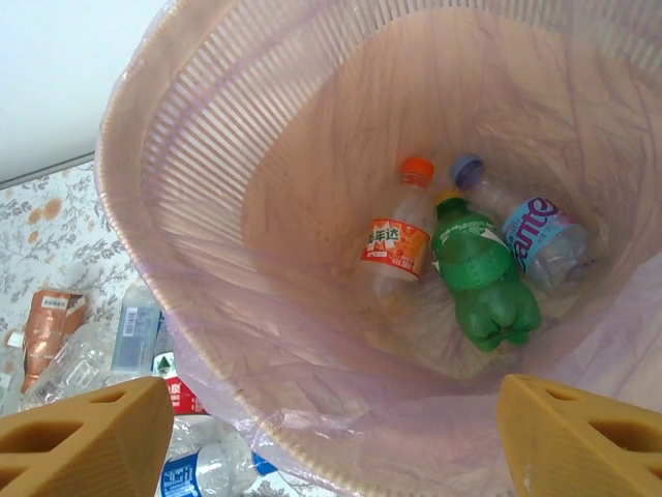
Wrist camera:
- After a horizontal flip (left swapped with right), which half of the image would the green bottle at (481, 273) be in, right or left?
- left
- Swinging the camera right or left would put the green bottle at (481, 273) closer to the centre of view. Which is it?
- right
